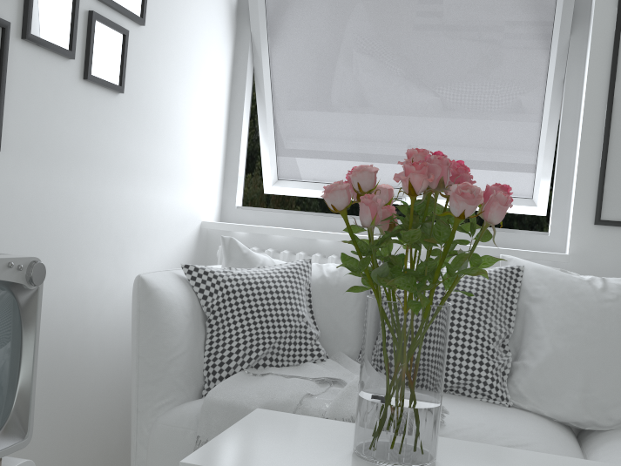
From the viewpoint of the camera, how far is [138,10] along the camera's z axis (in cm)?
246

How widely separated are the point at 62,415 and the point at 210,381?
442 millimetres

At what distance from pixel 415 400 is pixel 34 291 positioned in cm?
72

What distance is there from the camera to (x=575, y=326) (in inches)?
93.4

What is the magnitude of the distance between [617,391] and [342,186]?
4.31 ft

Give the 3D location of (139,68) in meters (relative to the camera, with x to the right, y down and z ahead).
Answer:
(-0.56, -0.53, 2.52)

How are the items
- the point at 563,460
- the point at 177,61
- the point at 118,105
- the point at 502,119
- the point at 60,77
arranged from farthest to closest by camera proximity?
the point at 502,119 → the point at 177,61 → the point at 118,105 → the point at 60,77 → the point at 563,460

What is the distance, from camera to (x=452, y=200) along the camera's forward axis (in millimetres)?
1264

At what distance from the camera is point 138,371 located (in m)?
2.14

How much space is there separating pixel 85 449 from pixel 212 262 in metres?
1.05

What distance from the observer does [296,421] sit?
170cm

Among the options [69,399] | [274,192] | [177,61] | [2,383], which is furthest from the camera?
[274,192]

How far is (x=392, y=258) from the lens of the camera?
147 cm

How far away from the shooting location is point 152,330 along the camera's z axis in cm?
216

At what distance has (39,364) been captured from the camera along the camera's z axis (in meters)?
2.09

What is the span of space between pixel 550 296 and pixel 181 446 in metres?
1.24

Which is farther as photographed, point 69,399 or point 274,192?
point 274,192

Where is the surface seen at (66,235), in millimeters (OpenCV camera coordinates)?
(-691, 7, 2172)

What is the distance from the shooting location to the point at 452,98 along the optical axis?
328 centimetres

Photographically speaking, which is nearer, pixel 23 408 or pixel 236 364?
pixel 23 408

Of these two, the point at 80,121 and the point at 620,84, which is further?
the point at 620,84

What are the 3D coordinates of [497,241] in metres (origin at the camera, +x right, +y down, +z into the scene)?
(0.74, 0.04, 3.07)

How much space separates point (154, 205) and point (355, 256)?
834 mm
